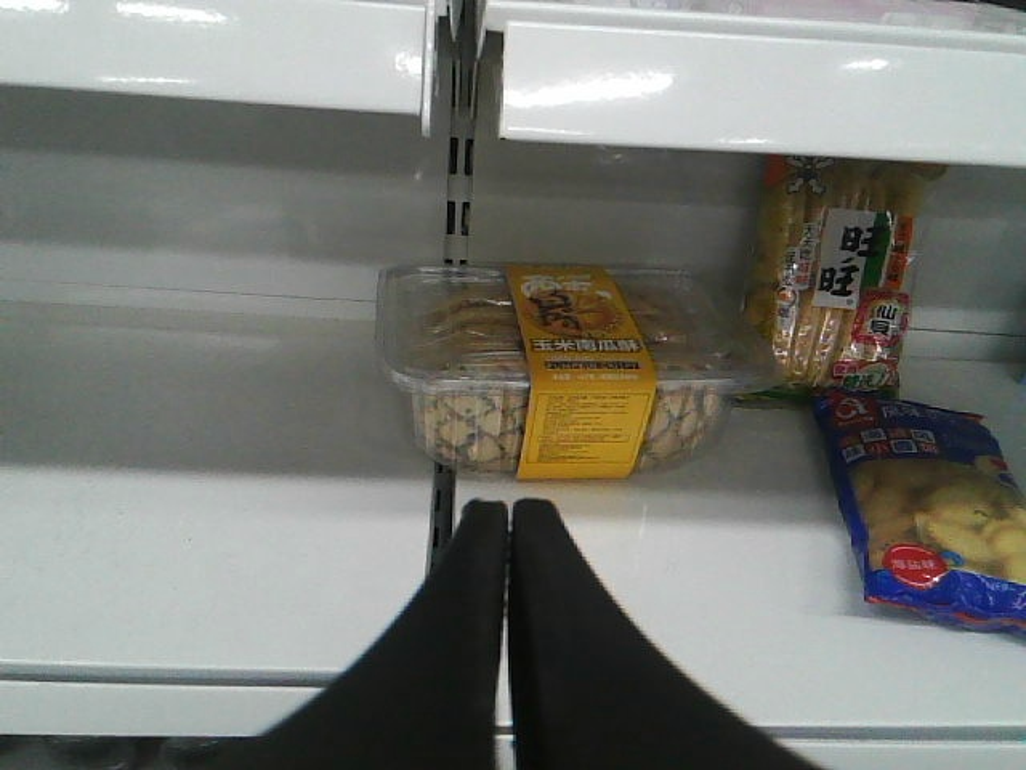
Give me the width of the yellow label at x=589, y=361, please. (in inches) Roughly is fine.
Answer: 3 inches
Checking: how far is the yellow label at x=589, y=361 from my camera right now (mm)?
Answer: 453 millimeters
